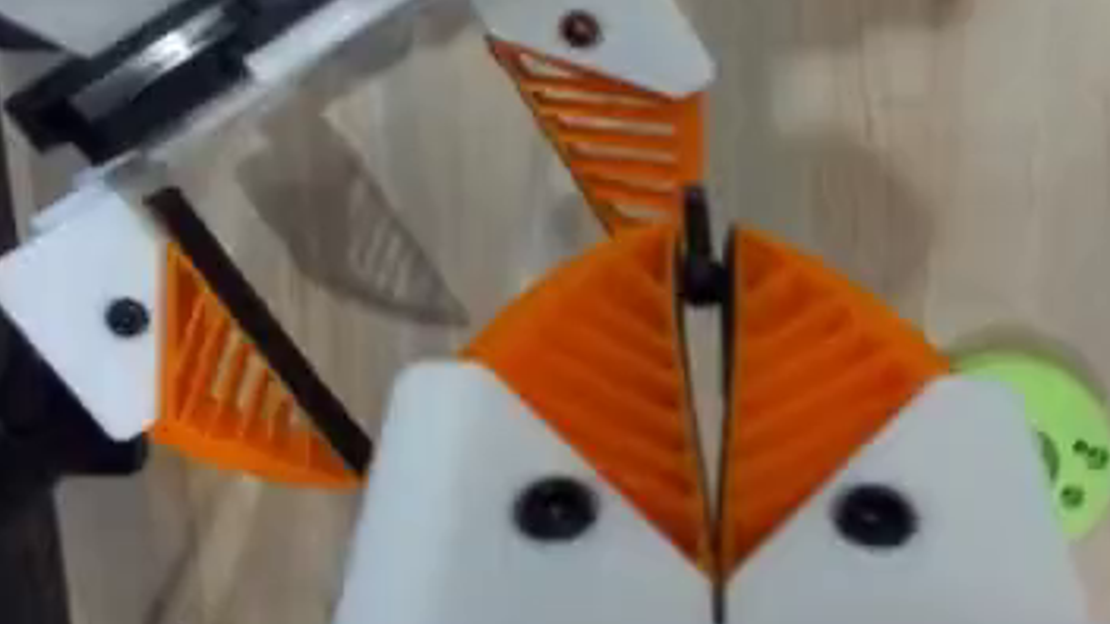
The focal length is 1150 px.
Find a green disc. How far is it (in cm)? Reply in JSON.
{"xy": [1061, 401], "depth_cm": 45.9}
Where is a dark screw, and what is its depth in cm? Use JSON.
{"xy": [556, 502], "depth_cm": 14.3}
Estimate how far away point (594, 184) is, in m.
0.28
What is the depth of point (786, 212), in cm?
45.9
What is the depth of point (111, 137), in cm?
26.1
